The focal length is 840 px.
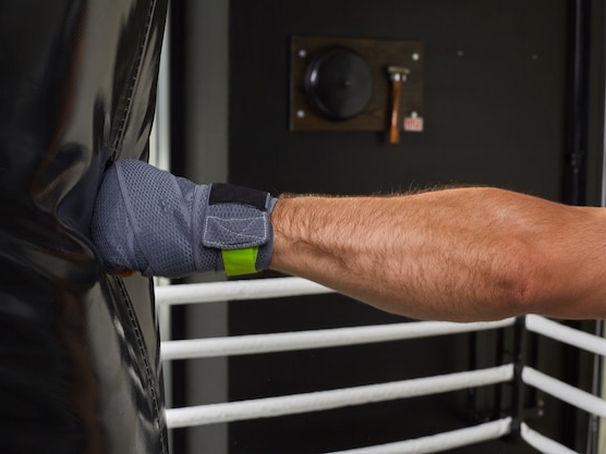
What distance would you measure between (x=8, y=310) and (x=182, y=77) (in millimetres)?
1373

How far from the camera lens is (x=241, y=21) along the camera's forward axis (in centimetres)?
211

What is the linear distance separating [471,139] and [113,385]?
178cm

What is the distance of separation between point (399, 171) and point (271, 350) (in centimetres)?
71

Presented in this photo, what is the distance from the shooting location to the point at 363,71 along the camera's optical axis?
222 centimetres

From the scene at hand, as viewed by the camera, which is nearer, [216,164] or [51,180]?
[51,180]

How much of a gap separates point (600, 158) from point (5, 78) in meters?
2.17

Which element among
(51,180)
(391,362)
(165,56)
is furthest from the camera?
(391,362)

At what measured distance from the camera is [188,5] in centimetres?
204

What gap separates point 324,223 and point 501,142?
171 cm

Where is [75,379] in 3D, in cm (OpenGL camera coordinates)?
(-22, -15, -82)

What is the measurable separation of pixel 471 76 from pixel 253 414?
1169mm

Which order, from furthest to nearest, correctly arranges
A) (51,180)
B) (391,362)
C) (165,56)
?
(391,362) > (165,56) > (51,180)

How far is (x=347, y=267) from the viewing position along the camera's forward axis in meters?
0.91

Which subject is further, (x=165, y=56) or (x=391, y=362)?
(x=391, y=362)

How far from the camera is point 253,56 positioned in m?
2.14

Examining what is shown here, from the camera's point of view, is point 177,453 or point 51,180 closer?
point 51,180

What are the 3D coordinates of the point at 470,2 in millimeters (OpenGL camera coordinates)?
(477, 640, -2388)

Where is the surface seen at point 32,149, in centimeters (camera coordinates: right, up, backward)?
(-24, 7, -74)

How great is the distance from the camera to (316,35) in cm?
220

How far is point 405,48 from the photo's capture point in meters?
2.31

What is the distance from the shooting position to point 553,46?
99.6 inches

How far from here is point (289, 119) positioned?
86.5 inches
